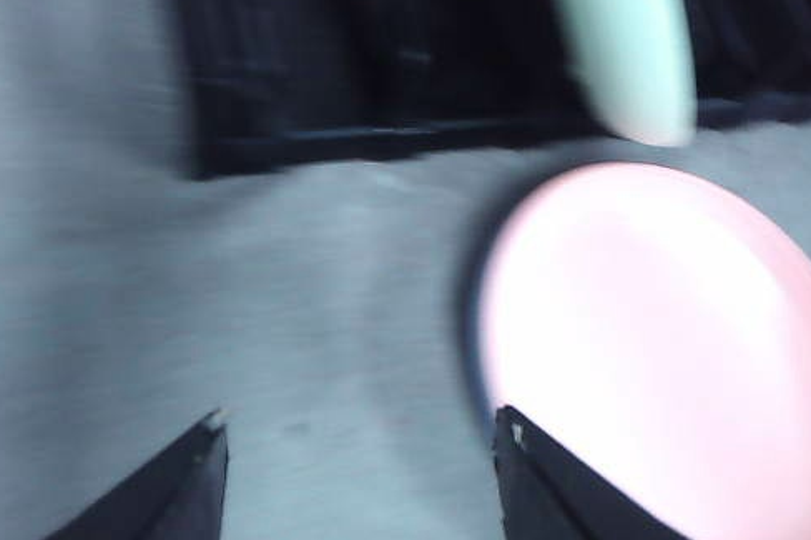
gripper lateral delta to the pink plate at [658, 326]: Right by 0.143 m
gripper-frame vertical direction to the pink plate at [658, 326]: Down
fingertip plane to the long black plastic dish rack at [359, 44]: 0.276 m
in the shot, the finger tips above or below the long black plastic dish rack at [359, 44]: Below
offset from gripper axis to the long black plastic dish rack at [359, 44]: Left by 0.003 m, up by 0.037 m
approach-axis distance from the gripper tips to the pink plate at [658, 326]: 0.228 m
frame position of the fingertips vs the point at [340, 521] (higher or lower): Higher
